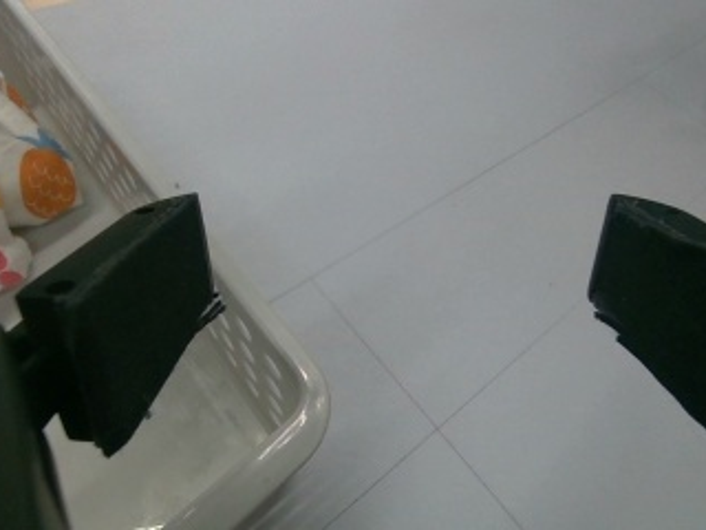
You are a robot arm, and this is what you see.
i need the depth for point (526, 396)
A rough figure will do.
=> 0.21 meters
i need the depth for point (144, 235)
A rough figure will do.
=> 0.08 meters
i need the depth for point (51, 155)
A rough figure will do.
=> 0.23 meters
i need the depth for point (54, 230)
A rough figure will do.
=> 0.24 meters
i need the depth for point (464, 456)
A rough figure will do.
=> 0.20 meters
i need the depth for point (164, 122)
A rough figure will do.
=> 0.29 meters
